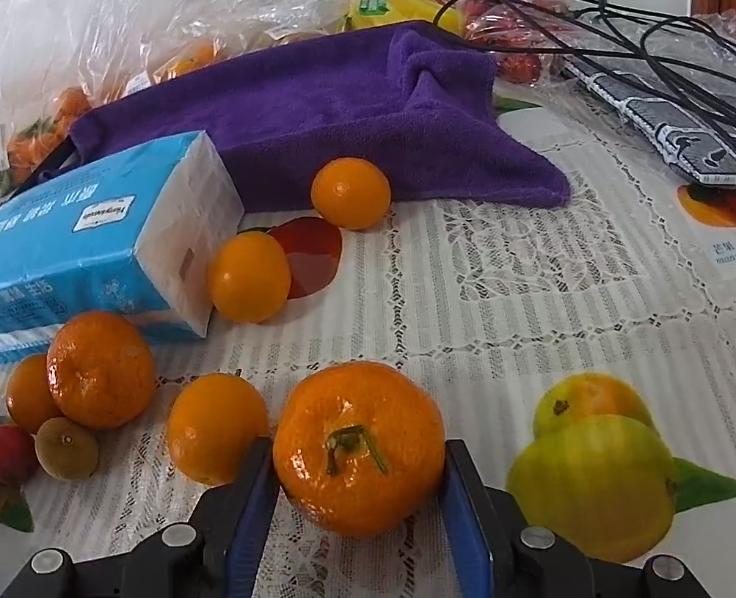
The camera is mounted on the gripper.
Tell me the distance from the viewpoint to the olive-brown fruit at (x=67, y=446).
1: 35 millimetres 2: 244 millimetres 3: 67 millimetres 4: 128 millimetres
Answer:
4
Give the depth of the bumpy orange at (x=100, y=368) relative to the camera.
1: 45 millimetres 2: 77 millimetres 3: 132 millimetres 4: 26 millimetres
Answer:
3
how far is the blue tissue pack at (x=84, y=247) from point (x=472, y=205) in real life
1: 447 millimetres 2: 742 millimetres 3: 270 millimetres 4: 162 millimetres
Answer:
4
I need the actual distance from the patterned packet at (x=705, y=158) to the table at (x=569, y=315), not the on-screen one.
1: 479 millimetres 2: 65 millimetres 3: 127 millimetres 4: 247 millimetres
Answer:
3
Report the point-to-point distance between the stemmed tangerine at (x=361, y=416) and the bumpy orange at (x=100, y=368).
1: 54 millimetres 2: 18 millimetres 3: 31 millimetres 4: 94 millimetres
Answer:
4
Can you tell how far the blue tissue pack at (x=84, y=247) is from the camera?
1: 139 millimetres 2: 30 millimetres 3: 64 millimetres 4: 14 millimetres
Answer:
1
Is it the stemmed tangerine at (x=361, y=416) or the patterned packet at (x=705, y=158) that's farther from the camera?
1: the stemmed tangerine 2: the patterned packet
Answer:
2
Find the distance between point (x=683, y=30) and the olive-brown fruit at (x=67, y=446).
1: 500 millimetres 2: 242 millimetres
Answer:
1
